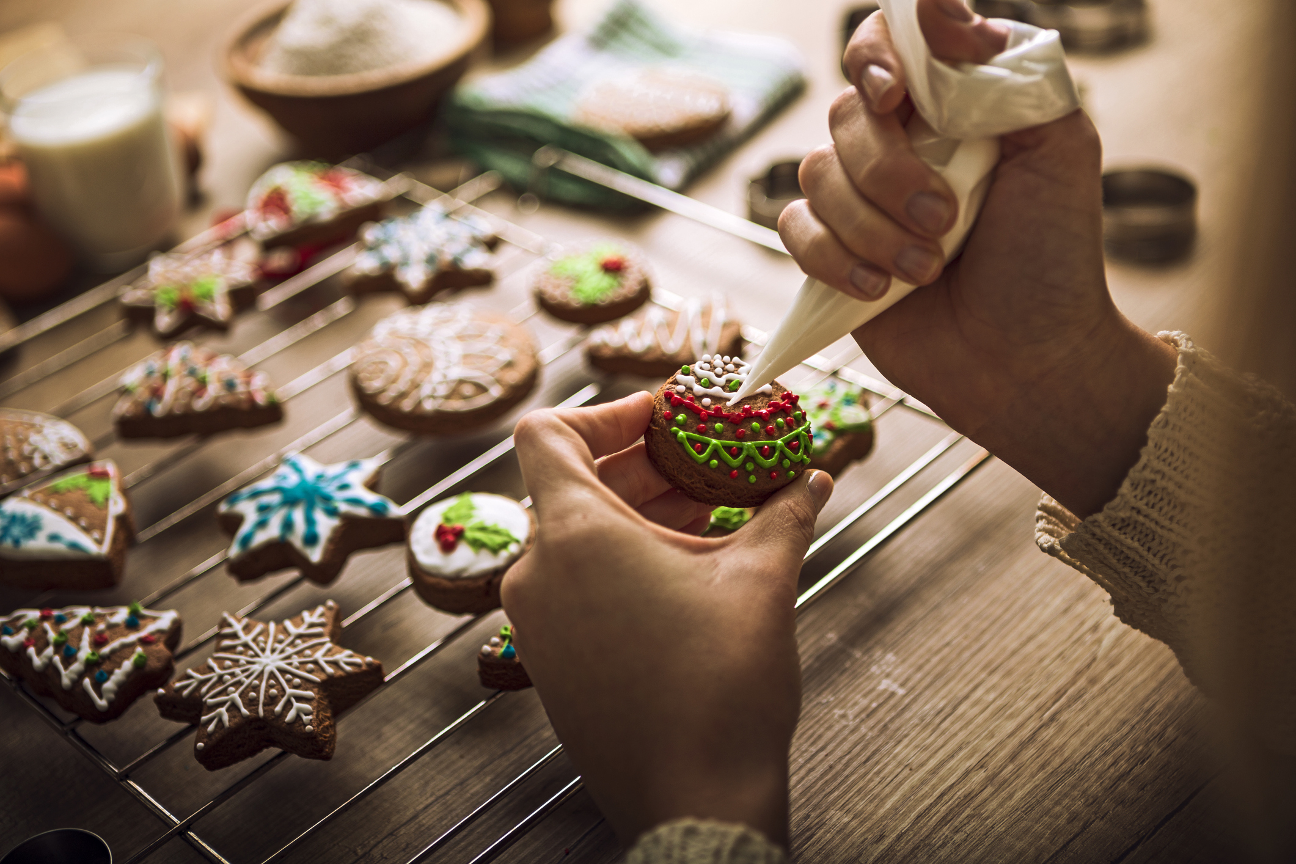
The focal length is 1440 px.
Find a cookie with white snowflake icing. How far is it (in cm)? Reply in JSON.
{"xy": [271, 688], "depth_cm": 42.0}
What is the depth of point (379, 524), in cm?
47.3
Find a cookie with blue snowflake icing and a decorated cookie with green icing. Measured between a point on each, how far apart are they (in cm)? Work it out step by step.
Cookie with blue snowflake icing: pixel (308, 519), depth ≈ 46.5 cm
Decorated cookie with green icing: pixel (594, 283), depth ≈ 55.9 cm
Difference across the image ≈ 12.3 cm
Depth difference = 55.9 − 46.5 = 9.4 cm
Total distance = √(difference across the image² + depth difference²) = √(12.3² + 9.4²) = 15.5 cm
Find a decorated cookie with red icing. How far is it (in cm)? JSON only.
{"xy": [726, 434], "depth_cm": 39.9}
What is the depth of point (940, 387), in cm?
42.1
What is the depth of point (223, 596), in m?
0.48
